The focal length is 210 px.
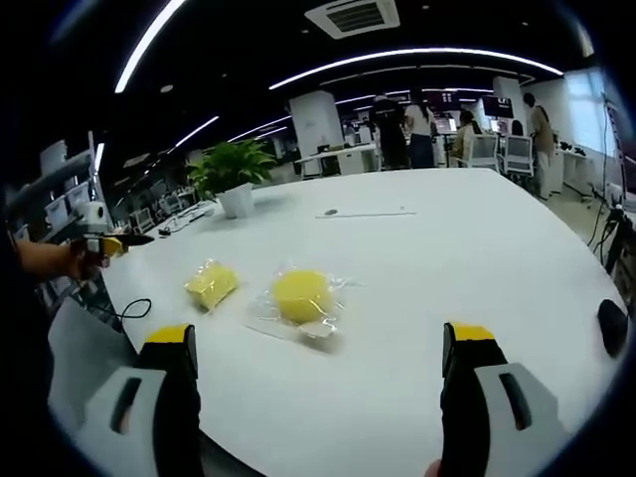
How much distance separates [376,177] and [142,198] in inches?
235.17

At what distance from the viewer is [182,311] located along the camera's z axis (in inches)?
12.93

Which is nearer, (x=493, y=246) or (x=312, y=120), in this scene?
(x=493, y=246)

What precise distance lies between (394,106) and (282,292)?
2.670 metres

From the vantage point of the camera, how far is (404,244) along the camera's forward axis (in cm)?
38.3

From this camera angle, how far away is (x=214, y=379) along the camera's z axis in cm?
19.3

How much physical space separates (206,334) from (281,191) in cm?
95.2

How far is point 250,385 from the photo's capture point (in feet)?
0.608

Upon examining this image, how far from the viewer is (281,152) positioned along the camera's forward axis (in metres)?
5.420

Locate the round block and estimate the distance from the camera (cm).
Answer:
[302, 294], 26.3 cm

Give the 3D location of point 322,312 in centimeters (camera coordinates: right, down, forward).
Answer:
(0.3, 10.1, 26.3)

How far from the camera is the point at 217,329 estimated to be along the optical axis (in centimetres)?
27.8

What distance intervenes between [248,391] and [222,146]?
80.1cm

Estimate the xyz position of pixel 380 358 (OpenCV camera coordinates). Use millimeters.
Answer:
(65, 132, 192)

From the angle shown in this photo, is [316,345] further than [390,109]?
No

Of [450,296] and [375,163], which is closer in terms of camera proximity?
[450,296]

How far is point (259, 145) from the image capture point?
83.2cm

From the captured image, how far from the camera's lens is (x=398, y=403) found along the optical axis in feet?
0.449

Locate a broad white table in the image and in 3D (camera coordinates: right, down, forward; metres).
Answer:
[478, 259], at (0.269, 0.041, 0.279)
